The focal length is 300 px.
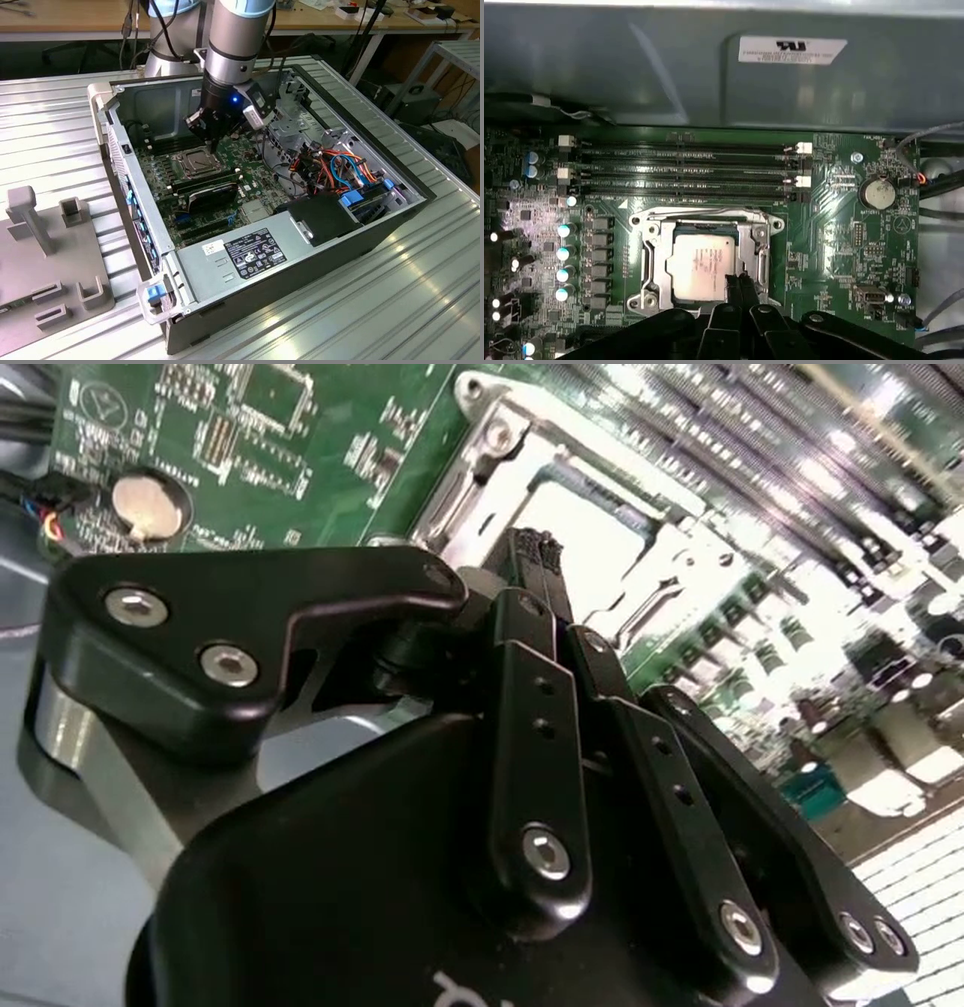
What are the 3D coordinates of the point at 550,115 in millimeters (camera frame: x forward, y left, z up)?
(184, 108, 44)

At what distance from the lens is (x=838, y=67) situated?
0.10 metres

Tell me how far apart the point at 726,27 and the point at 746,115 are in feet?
0.31

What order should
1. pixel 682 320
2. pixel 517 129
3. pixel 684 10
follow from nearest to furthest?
1. pixel 684 10
2. pixel 682 320
3. pixel 517 129

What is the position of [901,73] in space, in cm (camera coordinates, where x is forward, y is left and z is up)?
(10.2, -6.2, 3.9)

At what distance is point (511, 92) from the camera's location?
145 millimetres

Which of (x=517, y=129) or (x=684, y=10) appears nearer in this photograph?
(x=684, y=10)

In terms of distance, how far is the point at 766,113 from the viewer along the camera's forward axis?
0.540ft

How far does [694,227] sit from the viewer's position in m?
0.20

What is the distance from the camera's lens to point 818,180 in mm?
198

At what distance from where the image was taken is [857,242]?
7.80 inches

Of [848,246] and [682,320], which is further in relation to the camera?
[848,246]

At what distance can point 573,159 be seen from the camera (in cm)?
18.5

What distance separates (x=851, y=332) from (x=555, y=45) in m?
0.14

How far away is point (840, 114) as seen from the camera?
0.16 meters

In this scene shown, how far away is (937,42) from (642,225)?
173mm

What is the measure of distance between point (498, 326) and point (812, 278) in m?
0.21

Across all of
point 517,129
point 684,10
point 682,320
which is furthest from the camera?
point 517,129

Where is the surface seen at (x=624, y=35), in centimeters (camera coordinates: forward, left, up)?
(8.4, 2.8, 4.3)

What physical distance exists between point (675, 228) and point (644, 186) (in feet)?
0.12

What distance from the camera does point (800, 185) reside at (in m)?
0.18

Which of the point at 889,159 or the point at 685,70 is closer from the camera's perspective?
the point at 685,70

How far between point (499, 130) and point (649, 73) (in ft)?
0.49
